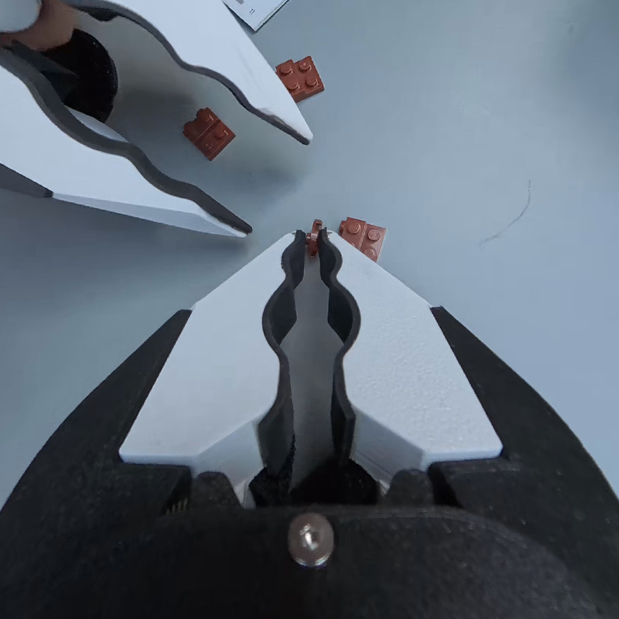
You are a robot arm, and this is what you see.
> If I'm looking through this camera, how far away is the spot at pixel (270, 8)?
164 millimeters
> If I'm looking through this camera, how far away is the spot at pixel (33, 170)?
113 millimeters
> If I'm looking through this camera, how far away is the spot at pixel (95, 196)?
122 millimeters
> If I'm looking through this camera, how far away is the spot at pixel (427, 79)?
152 millimeters
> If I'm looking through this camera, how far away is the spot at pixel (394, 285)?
103 millimeters
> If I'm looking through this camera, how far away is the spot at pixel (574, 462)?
65 millimeters
